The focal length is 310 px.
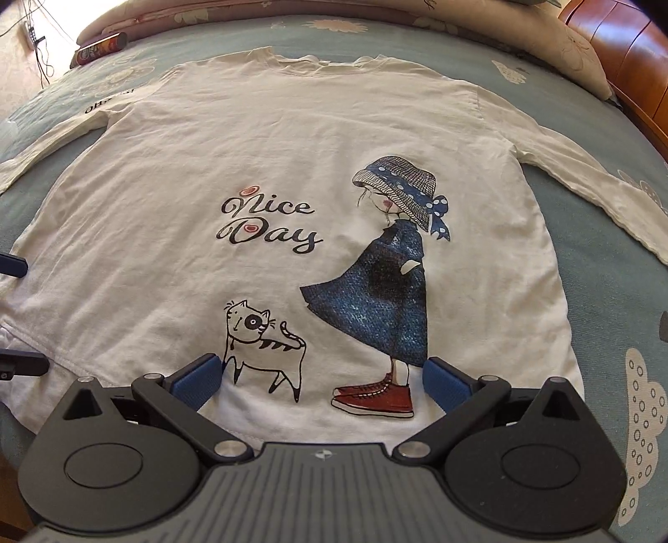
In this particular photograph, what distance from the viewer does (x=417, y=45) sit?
0.451m

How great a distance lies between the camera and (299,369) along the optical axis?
145mm

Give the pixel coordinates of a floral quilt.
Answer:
[292,8]

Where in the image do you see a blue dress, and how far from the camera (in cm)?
(375, 301), 16.5 cm

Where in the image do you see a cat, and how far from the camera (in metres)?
[259,338], 0.152 metres

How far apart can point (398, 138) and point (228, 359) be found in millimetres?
226

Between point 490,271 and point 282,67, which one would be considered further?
point 282,67

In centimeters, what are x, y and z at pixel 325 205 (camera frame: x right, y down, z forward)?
(0.1, -5.4, 20.1)

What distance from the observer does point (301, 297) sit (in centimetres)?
16.3

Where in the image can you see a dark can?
[97, 48]

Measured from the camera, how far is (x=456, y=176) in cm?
21.8

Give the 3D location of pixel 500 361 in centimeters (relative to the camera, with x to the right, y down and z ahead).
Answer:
(9.6, 4.0, 14.5)

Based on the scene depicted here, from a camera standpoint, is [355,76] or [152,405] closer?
[152,405]

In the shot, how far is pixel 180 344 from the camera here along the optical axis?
150 mm

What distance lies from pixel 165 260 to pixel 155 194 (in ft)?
0.238

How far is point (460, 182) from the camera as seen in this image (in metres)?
0.215

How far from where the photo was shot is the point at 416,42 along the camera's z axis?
0.464m

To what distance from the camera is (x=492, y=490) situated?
0.134 ft

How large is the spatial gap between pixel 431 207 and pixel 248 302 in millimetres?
137

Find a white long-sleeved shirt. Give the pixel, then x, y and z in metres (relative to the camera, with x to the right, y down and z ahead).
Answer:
(166, 259), at (-0.099, -0.017, 0.179)

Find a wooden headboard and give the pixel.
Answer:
(626, 54)

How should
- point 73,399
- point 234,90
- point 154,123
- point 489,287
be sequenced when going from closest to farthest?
point 73,399, point 489,287, point 154,123, point 234,90

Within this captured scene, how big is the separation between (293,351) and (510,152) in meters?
0.255
